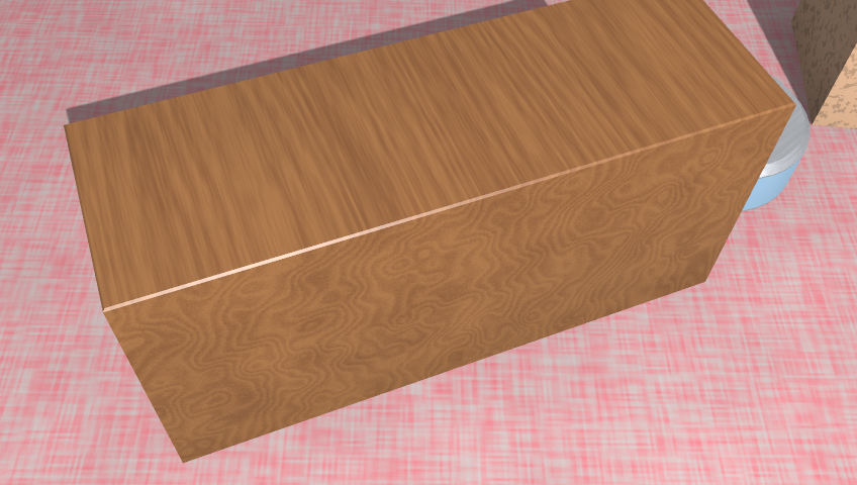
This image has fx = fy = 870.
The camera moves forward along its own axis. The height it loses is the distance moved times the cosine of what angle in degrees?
36
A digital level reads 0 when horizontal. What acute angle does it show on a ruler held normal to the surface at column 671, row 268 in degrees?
0
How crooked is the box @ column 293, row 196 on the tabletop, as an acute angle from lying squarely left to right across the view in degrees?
22
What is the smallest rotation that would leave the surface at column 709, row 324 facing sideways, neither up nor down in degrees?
90
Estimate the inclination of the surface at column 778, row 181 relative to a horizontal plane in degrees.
89
